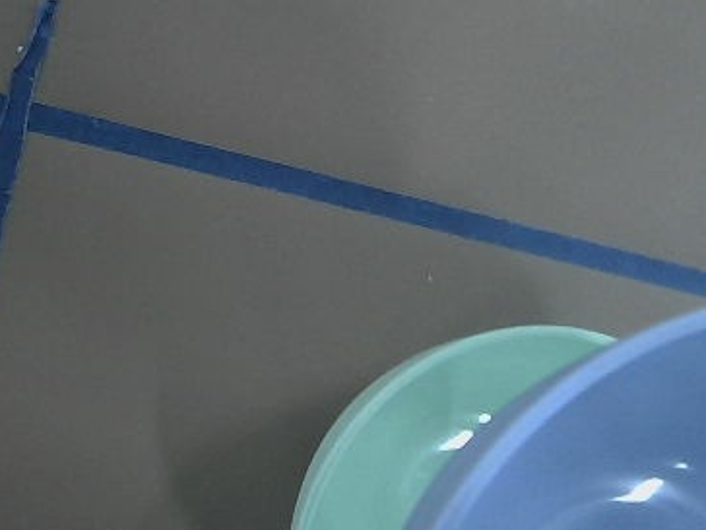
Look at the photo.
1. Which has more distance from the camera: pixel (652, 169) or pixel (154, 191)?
pixel (652, 169)
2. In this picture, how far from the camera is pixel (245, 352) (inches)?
12.4
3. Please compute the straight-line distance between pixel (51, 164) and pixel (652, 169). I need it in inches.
8.8
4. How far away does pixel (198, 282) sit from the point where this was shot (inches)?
12.2
